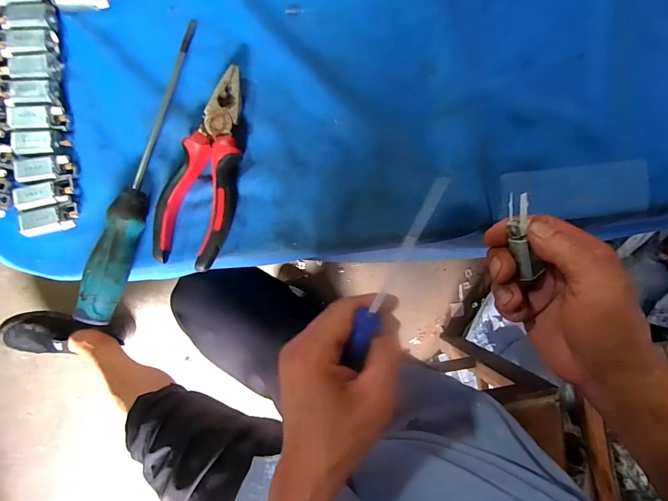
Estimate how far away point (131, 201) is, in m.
0.279
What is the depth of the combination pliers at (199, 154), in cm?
29.8
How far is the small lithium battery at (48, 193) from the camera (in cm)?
30.2
